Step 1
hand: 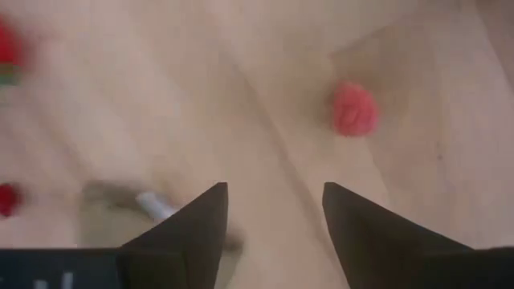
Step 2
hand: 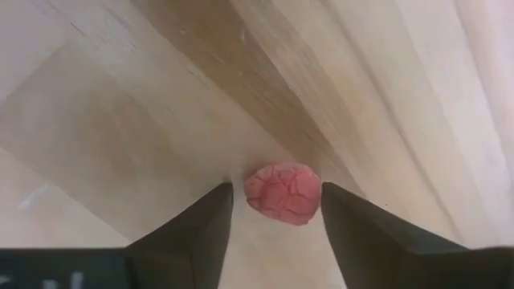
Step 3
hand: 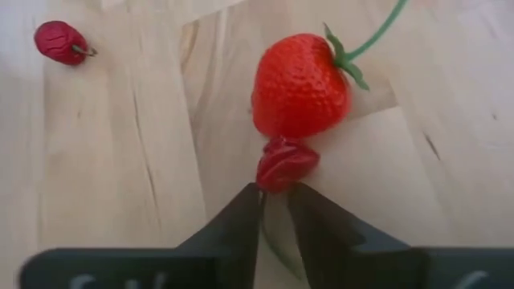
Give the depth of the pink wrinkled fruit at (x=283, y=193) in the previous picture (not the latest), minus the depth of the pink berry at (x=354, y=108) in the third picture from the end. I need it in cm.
-5.0 cm
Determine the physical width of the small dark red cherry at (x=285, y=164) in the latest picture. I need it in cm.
2.2 cm
